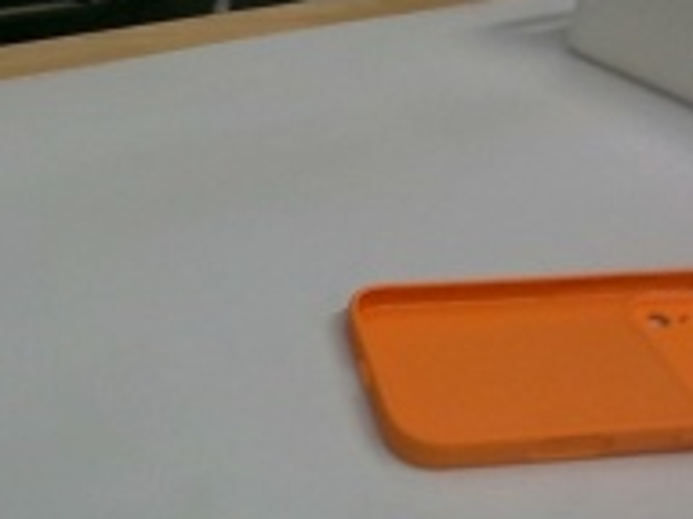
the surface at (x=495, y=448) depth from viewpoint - 24cm
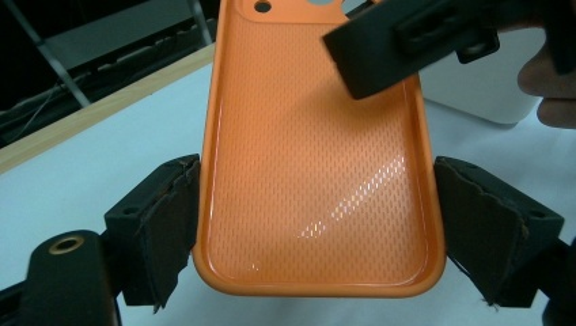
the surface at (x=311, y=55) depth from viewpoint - 11cm
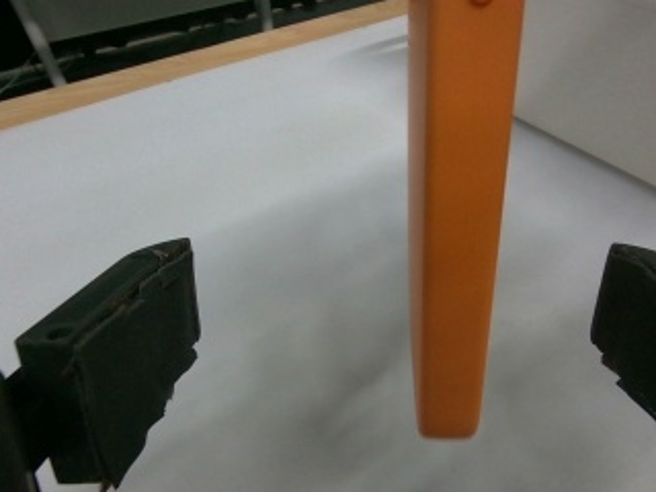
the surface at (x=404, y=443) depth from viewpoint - 16cm
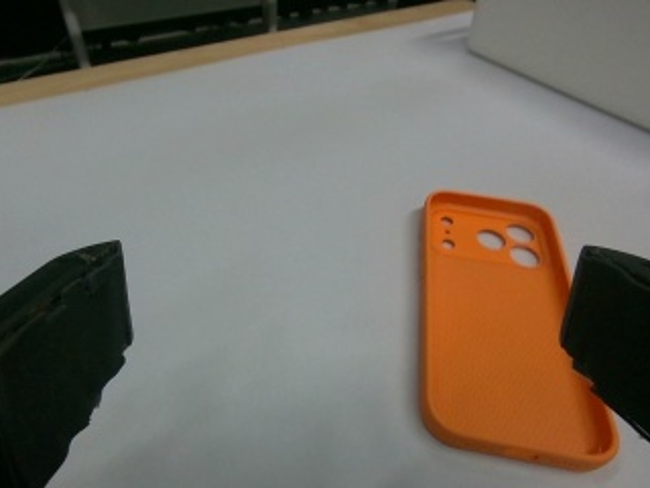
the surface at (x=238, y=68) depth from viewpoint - 43cm
